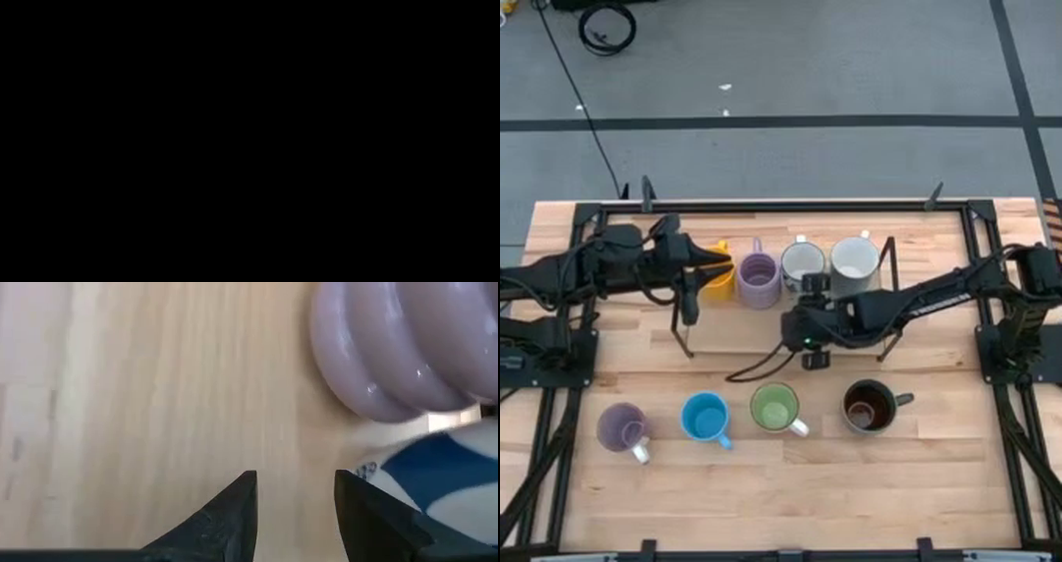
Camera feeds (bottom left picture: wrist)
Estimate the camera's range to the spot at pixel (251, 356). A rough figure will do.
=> 15cm.
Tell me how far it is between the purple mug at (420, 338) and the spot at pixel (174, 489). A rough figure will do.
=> 11cm.
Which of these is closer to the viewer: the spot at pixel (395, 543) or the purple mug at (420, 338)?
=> The spot at pixel (395, 543).
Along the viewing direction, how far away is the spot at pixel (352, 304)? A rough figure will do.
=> 13cm.
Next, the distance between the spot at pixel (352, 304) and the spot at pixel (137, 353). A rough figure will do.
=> 9cm.
